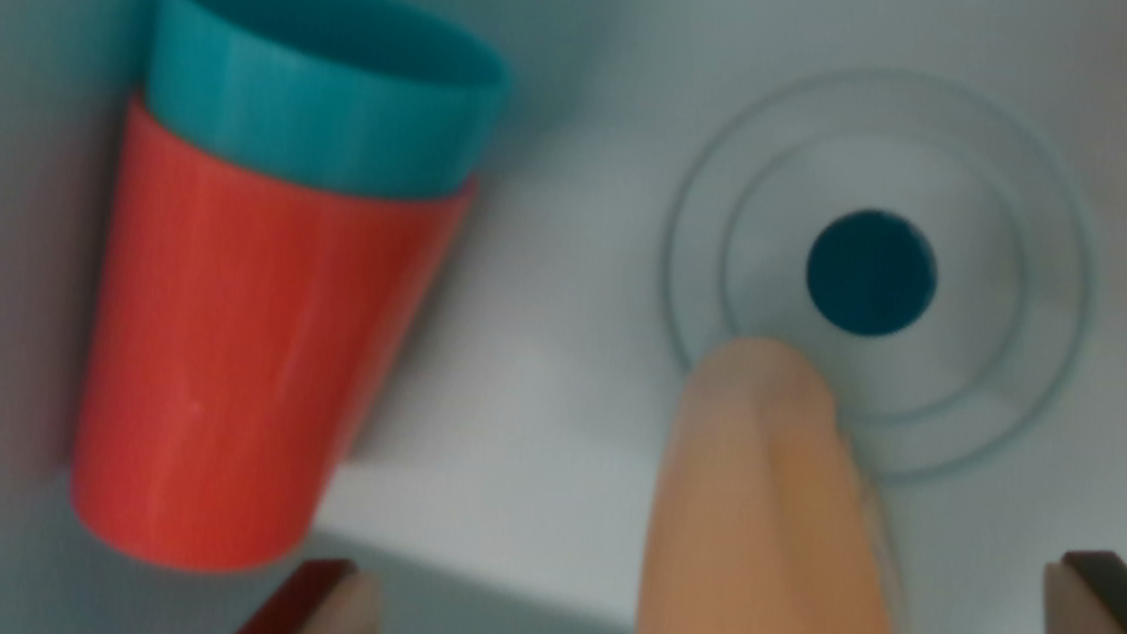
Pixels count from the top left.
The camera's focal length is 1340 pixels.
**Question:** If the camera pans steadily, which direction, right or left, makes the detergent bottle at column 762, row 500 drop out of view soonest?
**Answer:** left

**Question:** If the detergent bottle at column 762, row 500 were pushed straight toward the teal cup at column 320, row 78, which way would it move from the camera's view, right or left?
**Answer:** left

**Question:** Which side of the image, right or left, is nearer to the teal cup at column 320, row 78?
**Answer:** left

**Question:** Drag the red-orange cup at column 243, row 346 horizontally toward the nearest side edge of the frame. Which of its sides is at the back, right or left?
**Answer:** right

